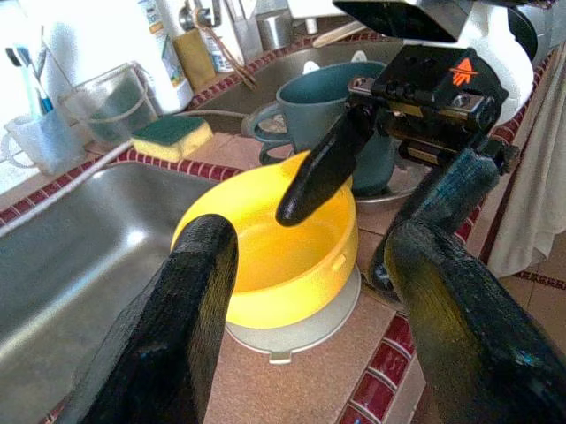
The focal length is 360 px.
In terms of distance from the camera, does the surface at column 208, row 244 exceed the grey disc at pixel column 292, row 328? no
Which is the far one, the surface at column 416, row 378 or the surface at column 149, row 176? the surface at column 149, row 176
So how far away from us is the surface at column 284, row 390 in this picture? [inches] 7.5 inches
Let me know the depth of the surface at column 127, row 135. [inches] 19.8 inches
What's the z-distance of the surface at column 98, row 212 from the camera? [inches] 20.4 inches
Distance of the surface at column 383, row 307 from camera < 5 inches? no
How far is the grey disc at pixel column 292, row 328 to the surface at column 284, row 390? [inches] 1.3 inches
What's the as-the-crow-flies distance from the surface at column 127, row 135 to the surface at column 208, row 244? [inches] 18.8 inches
